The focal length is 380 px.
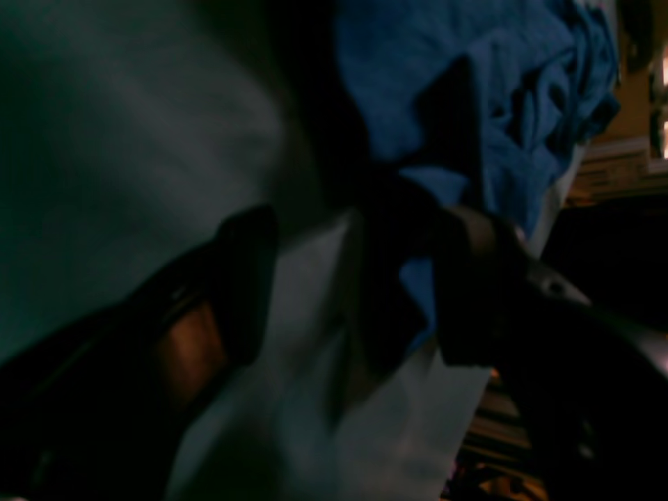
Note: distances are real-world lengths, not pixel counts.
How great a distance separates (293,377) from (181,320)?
0.191 feet

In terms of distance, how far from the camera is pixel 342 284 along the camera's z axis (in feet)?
0.451

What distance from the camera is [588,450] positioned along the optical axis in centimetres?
6.0

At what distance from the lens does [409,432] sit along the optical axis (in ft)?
0.579

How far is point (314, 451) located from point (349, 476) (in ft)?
0.088

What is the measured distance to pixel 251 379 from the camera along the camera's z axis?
0.361ft

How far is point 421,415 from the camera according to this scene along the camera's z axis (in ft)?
0.607

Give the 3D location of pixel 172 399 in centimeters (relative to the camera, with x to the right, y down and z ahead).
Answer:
(-3.0, 2.8, 7.3)

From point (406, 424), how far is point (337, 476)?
4.7 centimetres

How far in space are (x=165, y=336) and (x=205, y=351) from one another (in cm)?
1.3

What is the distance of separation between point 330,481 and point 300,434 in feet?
0.094

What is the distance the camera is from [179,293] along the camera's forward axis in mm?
75

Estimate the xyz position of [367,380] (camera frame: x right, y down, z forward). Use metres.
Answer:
(0.014, 0.052, 0.150)

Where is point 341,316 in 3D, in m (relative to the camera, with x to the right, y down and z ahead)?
(0.003, 0.024, 0.138)

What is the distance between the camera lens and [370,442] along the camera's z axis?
0.154 meters

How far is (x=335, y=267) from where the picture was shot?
0.440 feet

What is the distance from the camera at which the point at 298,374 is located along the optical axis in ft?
0.404

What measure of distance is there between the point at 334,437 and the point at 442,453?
0.101 meters
